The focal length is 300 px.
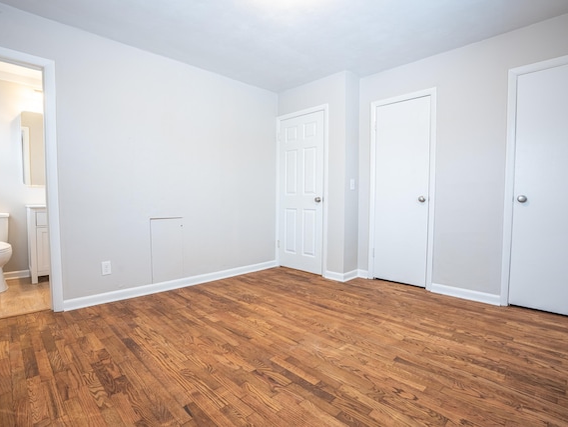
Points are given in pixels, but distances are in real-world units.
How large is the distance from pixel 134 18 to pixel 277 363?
275 cm

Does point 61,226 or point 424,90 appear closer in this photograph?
point 61,226

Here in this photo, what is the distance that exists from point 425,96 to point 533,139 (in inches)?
41.1

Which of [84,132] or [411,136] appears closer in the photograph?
[84,132]

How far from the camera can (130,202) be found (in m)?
2.86

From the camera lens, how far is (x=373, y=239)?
141 inches

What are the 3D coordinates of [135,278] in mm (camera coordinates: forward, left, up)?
(2922, 1465, -638)

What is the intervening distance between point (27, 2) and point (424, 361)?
12.0 ft

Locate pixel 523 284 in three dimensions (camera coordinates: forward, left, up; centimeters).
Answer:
(263, -209, -62)

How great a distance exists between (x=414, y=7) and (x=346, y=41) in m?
0.64

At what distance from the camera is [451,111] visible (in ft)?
9.73

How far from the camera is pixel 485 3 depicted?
7.21 feet

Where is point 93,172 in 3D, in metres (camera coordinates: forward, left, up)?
(2.64, 1.70, 0.36)

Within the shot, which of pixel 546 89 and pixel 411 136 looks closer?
pixel 546 89

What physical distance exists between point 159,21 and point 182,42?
356 millimetres

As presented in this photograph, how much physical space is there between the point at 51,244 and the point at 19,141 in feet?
6.57

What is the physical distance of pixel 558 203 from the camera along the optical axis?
8.05ft

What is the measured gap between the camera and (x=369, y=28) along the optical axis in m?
2.53

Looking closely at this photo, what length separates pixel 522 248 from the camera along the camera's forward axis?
2621 mm

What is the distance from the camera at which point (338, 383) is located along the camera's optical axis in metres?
1.55

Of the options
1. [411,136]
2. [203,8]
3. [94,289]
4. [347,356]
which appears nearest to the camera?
[347,356]

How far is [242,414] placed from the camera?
52.0 inches

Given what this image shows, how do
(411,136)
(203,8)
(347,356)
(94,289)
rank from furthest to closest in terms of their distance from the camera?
(411,136)
(94,289)
(203,8)
(347,356)
